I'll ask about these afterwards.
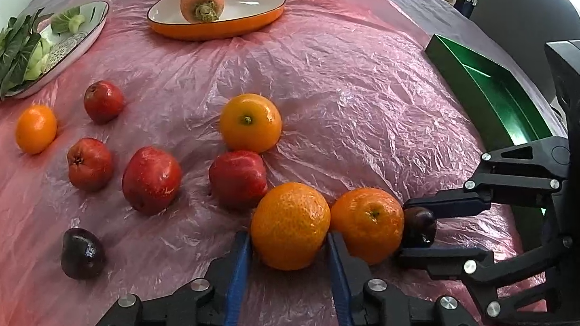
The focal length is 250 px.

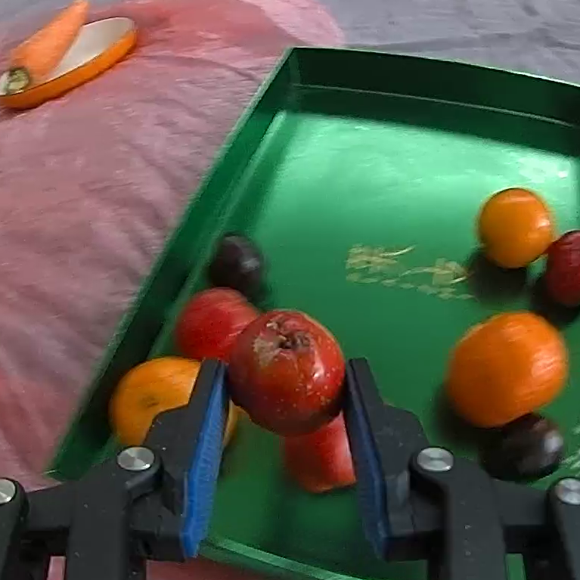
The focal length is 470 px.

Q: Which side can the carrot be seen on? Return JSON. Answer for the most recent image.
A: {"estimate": "left"}
